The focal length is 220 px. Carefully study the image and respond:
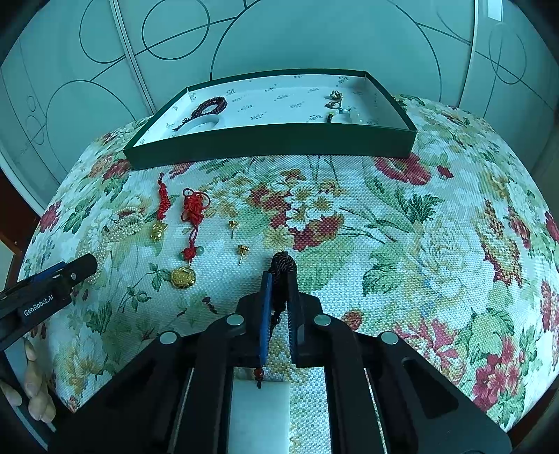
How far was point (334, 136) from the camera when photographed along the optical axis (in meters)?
0.181

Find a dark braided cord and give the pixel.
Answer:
(281,267)

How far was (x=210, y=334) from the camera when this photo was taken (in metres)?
0.068

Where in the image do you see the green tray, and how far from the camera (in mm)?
[273, 141], 193 mm

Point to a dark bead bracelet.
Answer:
[210, 105]

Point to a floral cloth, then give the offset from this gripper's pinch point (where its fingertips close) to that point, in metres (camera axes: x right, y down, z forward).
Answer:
(402, 244), offset (0.087, -0.022, 0.007)

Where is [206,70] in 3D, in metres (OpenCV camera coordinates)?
(-0.146, -0.307, 0.327)

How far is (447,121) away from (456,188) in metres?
0.186

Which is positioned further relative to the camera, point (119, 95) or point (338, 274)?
point (119, 95)

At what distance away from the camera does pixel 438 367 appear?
0.272 feet

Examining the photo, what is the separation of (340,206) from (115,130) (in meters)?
0.525

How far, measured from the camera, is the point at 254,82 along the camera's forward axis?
315mm

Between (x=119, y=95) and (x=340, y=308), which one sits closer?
(x=340, y=308)

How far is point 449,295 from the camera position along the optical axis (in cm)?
10.9

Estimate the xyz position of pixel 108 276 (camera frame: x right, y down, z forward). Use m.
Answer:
(-0.155, 0.047, 0.146)

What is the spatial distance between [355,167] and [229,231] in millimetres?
127

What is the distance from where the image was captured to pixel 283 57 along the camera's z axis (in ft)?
1.010

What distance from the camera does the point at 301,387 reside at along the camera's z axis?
0.307 feet

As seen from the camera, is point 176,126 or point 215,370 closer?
point 215,370

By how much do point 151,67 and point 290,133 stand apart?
39.3cm

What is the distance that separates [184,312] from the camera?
0.126 m
